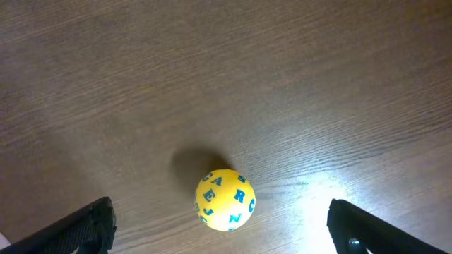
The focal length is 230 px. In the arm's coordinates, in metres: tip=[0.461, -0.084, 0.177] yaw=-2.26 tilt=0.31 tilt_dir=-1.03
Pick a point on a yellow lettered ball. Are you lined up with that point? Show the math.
Yellow lettered ball: pixel (224, 197)
Spot straight below the gripper: (208, 134)
Gap right in the image ≈ 0.015 m
Gap up in the image ≈ -0.054 m
Image right, in the arm's axes = (cos(yaw), sin(yaw)) = (cos(-2.26), sin(-2.26)) = (-0.636, -0.772)
Image up, in the arm's axes = (-sin(yaw), cos(yaw)) = (0.772, -0.636)
Move = gap right * image right + gap up * image up = 0.015 * (-0.636, -0.772) + (-0.054) * (0.772, -0.636) = (-0.051, 0.023) m
New position = tip + move = (0.461, -0.084) + (-0.051, 0.023) = (0.410, -0.061) m
Length of the move = sqrt((-0.051)^2 + 0.023^2) = 0.056 m
Lined up (within 0.02 m)? 0.056 >= 0.02, so no
